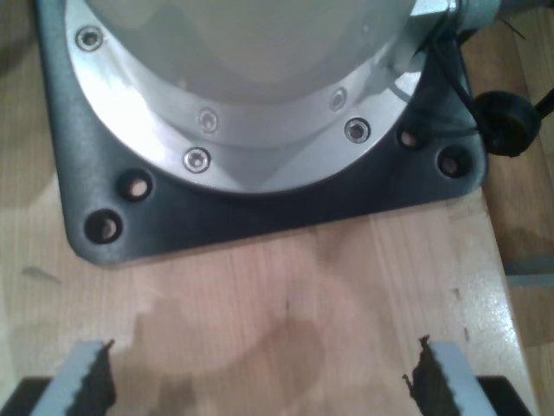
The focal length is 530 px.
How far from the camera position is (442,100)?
18.9 centimetres

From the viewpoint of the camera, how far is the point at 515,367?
0.182 meters

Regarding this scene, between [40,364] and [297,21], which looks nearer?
[297,21]

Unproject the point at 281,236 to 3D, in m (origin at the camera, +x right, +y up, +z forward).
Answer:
(0.001, -0.008, 0.184)

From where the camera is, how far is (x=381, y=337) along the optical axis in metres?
0.181

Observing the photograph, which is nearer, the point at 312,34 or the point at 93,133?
the point at 312,34

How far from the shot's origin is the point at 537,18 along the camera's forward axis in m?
1.105

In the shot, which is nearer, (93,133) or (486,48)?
(93,133)

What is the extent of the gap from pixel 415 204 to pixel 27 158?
0.135 metres

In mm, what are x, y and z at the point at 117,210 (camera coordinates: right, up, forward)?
(-54, 1, 177)

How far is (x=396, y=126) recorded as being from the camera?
0.186 meters

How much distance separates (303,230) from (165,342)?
0.197ft

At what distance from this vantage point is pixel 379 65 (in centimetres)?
17.2

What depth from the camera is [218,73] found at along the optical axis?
0.401ft

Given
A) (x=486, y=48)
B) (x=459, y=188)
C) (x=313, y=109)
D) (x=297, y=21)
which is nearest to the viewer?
(x=297, y=21)

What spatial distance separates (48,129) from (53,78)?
0.058 ft

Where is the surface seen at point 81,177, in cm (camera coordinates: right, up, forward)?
(-6.5, 1.2, 17.7)

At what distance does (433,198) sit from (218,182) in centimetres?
7.5

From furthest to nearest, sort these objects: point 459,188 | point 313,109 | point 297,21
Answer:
point 459,188
point 313,109
point 297,21

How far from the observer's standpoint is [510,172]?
3.436 feet

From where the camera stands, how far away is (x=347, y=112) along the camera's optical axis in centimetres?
17.4

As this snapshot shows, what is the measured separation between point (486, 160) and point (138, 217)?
0.402 feet

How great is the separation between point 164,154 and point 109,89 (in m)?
0.028
